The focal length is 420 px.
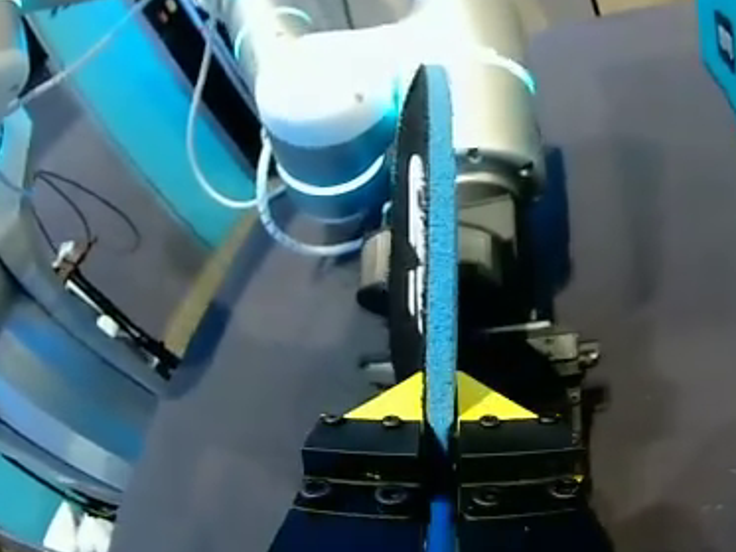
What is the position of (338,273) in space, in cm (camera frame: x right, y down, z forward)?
(-3.1, -0.3, 43.4)

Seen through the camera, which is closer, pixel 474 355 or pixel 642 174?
pixel 474 355

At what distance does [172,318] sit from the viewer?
235.7 cm

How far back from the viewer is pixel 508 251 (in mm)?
179

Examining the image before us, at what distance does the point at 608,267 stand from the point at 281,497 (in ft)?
1.02

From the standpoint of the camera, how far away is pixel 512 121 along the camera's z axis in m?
0.22

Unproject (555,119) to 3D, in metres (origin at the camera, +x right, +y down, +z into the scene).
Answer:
(0.208, -0.175, 0.408)

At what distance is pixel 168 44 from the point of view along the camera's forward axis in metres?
2.18

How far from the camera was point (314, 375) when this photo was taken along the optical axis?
0.36 m

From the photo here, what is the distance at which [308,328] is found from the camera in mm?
406

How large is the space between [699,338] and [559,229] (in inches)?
5.94

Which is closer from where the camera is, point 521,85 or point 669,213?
point 521,85

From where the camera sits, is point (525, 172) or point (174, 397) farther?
point (174, 397)

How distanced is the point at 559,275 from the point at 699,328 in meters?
0.12

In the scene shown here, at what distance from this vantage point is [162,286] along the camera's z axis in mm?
2311

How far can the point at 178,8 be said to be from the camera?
2.14 m

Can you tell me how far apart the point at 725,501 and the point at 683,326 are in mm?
121
